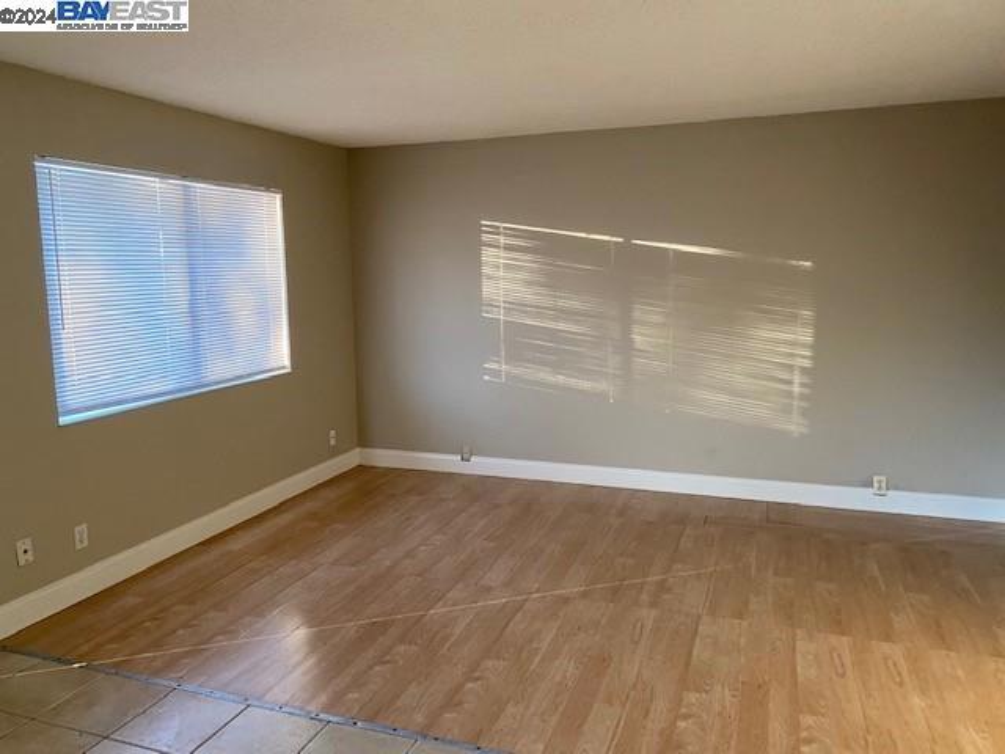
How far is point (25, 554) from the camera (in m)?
3.139
